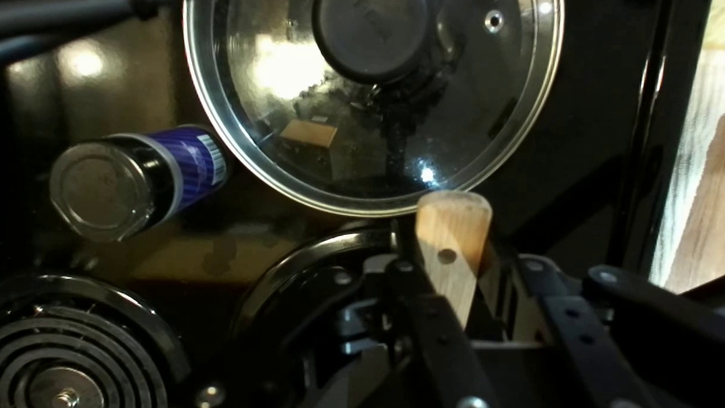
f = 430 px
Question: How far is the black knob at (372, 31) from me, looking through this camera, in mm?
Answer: I'd estimate 191 mm.

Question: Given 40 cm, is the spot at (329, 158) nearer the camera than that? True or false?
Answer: True

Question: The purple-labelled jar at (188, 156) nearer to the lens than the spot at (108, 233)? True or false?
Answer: False

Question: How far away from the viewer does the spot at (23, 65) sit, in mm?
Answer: Approximately 286 mm.

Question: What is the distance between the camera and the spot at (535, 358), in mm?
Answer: It's roughly 93 mm from the lens.

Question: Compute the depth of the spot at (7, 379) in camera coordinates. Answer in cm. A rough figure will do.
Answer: Around 32 cm.

